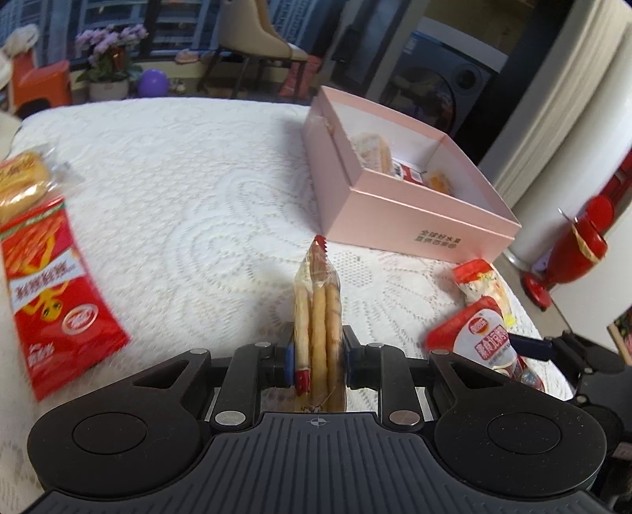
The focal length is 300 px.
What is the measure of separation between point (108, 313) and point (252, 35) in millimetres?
1588

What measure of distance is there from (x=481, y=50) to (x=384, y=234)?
1.579m

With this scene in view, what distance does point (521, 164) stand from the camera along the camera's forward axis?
837 mm

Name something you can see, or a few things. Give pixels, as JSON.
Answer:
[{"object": "red chips bag", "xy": [47, 285]}, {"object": "small bread packet", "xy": [20, 186]}, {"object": "clear cracker packet", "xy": [318, 316]}]

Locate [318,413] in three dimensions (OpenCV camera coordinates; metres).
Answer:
(0.000, 0.036, 0.064)

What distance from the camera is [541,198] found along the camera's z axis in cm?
127.1

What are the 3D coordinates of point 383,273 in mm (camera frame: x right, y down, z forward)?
(51, 9, 231)

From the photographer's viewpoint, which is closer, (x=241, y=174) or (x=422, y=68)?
(x=241, y=174)

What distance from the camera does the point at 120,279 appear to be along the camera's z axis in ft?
0.483

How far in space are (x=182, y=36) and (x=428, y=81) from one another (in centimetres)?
164.0

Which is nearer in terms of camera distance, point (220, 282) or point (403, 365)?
point (403, 365)

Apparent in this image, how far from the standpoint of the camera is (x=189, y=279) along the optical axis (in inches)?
6.54

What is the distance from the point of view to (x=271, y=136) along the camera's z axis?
12.47 inches

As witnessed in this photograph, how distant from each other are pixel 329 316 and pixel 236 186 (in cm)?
16.1

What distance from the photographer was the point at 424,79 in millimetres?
1397

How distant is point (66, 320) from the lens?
0.359 ft

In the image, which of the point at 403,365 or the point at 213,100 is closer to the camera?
the point at 403,365

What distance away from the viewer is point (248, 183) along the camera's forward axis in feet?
0.805
